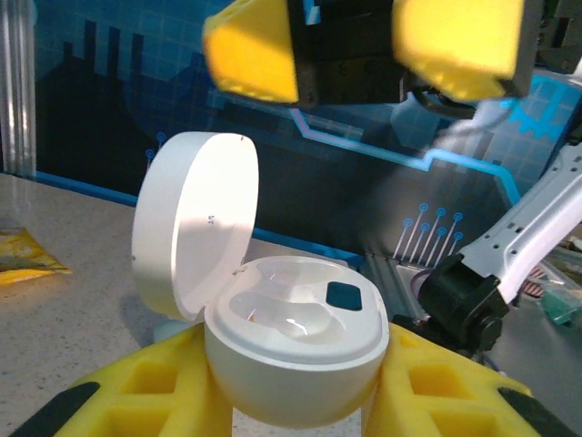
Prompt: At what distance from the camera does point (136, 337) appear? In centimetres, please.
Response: 38.9 centimetres.

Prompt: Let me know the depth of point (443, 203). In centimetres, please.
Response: 69.8 centimetres.

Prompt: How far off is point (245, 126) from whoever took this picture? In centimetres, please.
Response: 66.8 centimetres.

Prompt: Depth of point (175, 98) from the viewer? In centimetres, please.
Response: 65.8 centimetres.

